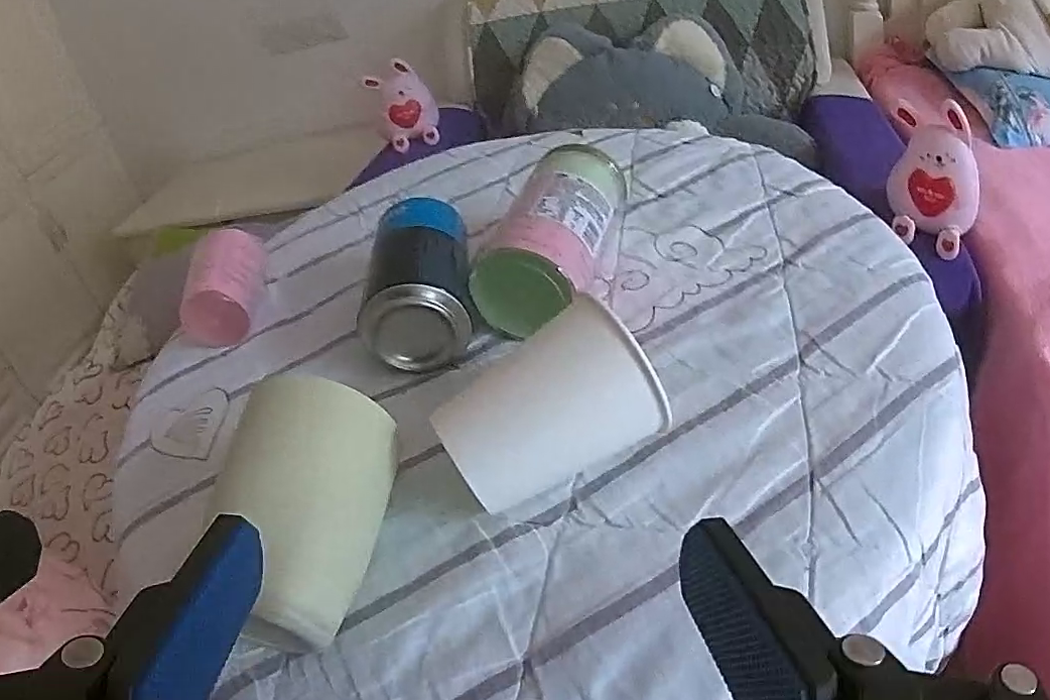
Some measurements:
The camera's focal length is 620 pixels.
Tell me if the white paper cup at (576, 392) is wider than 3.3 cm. yes
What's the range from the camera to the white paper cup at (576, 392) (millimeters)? approx. 251 mm
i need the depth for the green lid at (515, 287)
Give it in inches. approx. 14 in
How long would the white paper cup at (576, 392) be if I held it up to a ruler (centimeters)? approx. 9 cm
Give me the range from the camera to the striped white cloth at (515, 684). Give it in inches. approx. 8 in
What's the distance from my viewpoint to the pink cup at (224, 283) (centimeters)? approx. 43 cm
